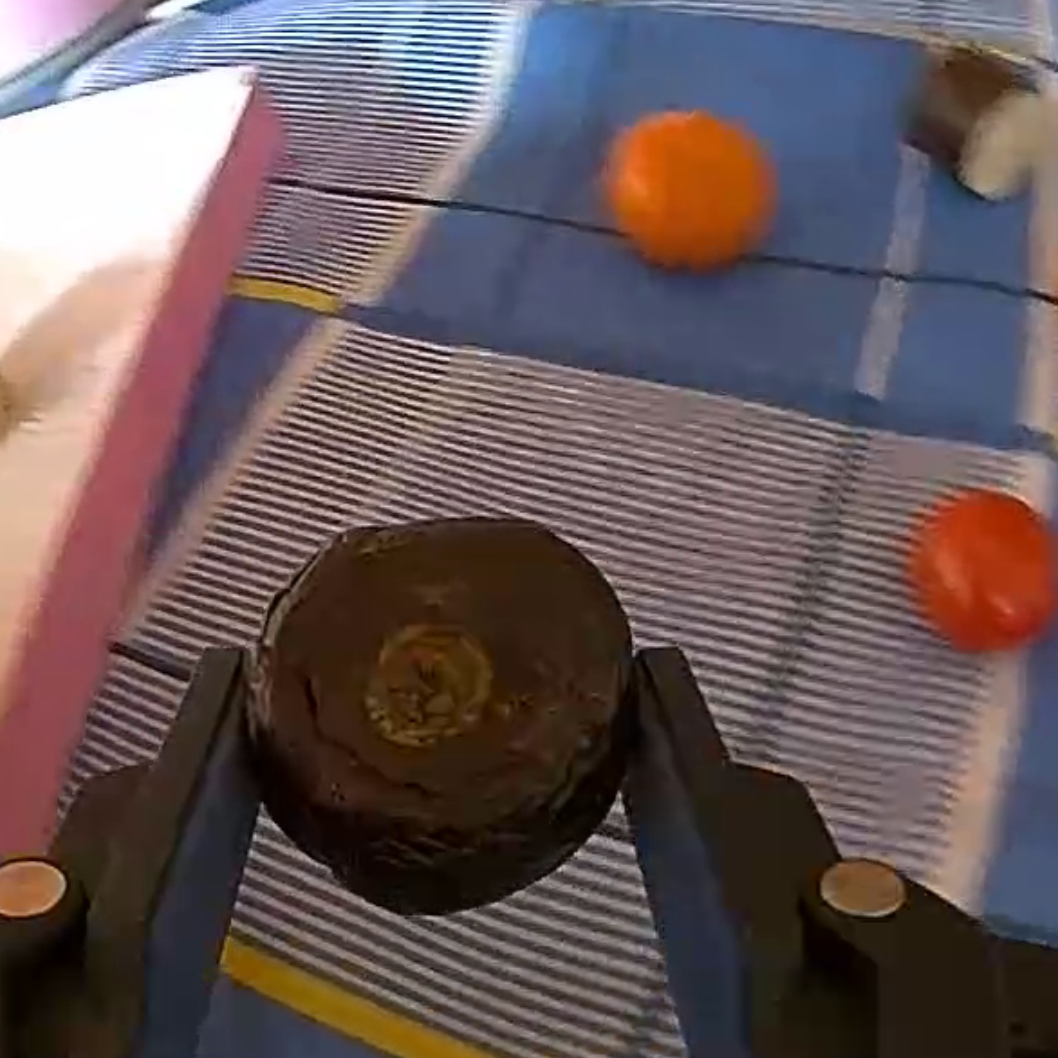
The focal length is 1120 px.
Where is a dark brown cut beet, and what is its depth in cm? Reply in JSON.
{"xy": [437, 686], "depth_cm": 10.4}
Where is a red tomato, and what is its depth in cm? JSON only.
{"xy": [988, 566], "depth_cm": 17.7}
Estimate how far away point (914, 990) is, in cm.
6.4
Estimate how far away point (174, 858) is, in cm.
8.3
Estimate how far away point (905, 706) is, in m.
0.182
